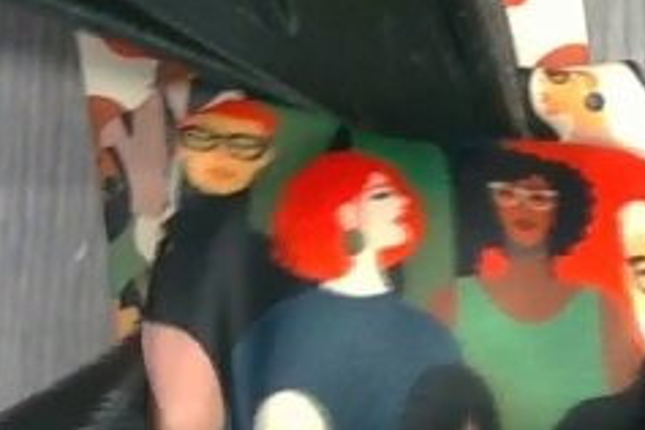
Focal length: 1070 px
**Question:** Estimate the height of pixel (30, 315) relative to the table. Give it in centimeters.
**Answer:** 0.0

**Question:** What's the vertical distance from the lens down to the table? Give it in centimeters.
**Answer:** 16.1

